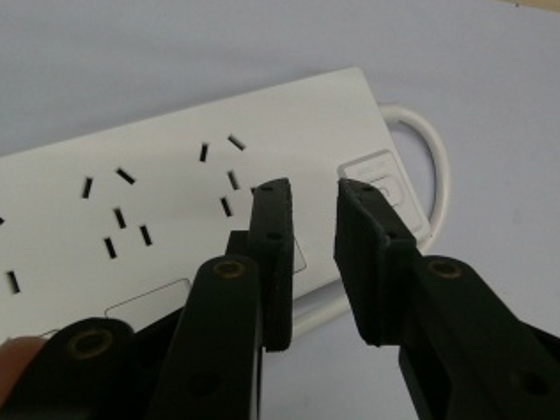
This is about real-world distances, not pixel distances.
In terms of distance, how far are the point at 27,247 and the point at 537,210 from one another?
24.7 cm

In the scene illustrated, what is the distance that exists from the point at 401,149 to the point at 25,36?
18.3cm

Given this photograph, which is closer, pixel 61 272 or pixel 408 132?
pixel 61 272

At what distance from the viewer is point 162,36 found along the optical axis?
18.3 cm

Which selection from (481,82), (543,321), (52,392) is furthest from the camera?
(481,82)

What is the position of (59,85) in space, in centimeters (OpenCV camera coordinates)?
(-9.5, -5.4, 16.7)

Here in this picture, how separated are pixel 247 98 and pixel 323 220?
6.0cm

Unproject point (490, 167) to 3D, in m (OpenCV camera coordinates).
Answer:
(0.118, -0.024, 0.213)

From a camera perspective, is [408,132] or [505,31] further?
[505,31]

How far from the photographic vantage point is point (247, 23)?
0.639 feet

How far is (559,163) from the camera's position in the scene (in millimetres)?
225

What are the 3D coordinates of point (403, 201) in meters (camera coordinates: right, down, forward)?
(0.053, -0.004, 0.166)

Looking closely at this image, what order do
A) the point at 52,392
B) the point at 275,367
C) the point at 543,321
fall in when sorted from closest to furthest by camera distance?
the point at 52,392 → the point at 275,367 → the point at 543,321

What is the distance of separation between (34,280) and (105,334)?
86 mm

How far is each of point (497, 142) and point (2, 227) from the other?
0.239m

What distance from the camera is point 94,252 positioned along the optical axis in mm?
135

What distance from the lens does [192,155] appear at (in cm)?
15.1

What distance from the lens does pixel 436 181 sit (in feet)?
0.657

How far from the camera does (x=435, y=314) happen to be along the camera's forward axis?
64 millimetres

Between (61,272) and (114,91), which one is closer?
(61,272)

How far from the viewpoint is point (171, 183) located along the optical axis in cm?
14.6

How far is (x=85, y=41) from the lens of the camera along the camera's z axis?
0.174 m

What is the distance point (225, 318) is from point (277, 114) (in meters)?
0.116
